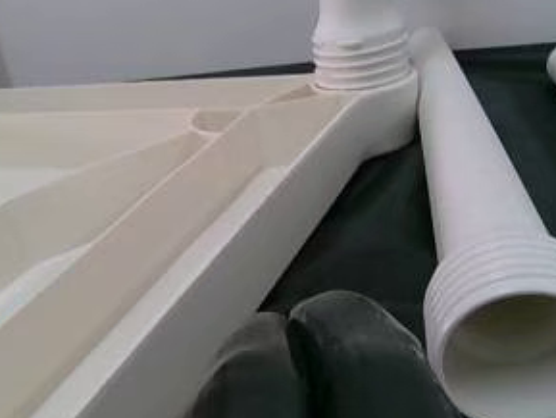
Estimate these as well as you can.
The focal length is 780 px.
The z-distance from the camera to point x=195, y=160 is 29 centimetres.
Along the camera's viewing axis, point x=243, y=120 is 34 centimetres out.
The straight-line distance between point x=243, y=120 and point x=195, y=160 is 6 centimetres.
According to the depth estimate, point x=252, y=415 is 7 centimetres from the camera.
